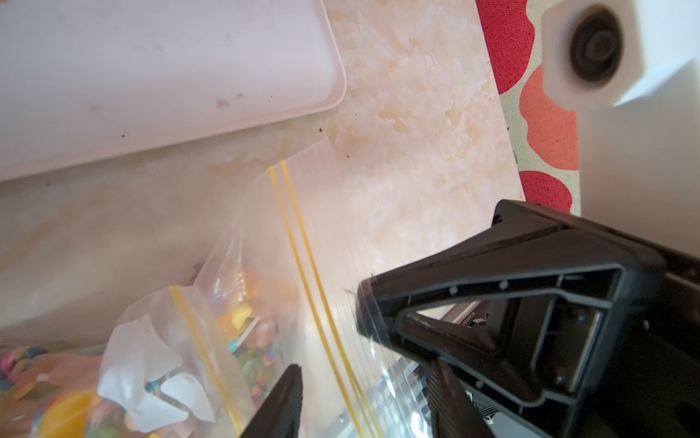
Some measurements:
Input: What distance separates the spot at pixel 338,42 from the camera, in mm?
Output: 302 mm
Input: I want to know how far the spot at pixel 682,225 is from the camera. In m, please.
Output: 0.077 m
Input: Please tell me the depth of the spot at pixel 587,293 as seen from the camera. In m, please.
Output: 0.080 m
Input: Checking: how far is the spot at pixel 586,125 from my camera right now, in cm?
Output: 9.5 cm
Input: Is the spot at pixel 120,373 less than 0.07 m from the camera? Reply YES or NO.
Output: NO
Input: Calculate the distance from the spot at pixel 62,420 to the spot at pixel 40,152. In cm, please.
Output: 14.8 cm
